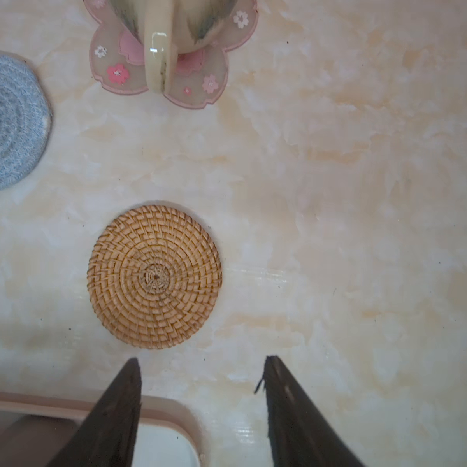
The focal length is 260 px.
### left or right of the jaws: the beige cup
Left

### left or right of the jaws: the handle
Left

### left or right of the jaws: the pink flower coaster at (116, 51)
Left

### Forward distance along the tool axis, fingertips to the beige cup in cm?
12.7 centimetres

### Along the gripper's pointing direction, how far is the fingertip plane from the handle in cm?
11.8 centimetres

### tcp to the pink flower coaster at (116, 51) along the approach axis, how far
(Unit: cm)
20.4 centimetres

